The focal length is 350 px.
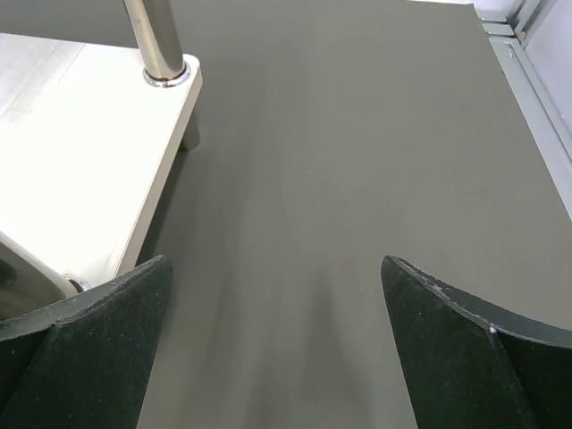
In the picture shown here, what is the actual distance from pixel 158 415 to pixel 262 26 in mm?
384

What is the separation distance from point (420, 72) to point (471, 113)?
71 millimetres

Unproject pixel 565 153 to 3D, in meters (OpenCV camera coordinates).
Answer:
(0.254, -0.058, 0.314)

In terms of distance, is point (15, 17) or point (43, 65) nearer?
point (43, 65)

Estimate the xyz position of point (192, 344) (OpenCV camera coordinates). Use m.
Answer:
(-0.055, 0.075, 0.207)

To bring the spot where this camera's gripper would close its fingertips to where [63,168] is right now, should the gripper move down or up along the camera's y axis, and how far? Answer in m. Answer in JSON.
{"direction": "up", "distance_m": 0.047}

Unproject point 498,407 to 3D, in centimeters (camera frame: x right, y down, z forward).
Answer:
(4.4, 3.9, 7.1)

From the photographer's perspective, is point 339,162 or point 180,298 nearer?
point 180,298

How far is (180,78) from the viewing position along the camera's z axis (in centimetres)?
23.2

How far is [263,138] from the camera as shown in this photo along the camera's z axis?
0.299 m

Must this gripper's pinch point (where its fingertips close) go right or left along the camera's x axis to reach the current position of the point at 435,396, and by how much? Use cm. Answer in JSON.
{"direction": "right", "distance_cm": 4.7}

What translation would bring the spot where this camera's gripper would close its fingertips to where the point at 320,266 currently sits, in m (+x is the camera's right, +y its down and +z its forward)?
(0.027, 0.013, 0.090)

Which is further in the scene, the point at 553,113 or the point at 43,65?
the point at 553,113

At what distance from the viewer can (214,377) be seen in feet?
0.649

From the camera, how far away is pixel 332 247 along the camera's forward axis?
9.74 inches

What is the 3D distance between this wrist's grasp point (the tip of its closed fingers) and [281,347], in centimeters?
8.3

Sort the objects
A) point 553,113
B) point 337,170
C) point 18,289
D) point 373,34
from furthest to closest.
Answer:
1. point 373,34
2. point 553,113
3. point 337,170
4. point 18,289

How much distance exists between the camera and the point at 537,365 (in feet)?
0.197

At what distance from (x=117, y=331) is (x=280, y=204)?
0.175 m

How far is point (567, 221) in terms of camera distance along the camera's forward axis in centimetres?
27.3

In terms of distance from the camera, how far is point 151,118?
21.6 centimetres

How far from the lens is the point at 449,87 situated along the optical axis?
1.159 ft

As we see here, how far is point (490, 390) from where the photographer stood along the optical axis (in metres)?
0.074

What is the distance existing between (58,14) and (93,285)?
1.207 feet

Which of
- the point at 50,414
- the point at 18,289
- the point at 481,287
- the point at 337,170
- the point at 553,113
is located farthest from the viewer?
the point at 553,113

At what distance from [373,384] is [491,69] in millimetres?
353

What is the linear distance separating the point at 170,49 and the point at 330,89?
6.72 inches
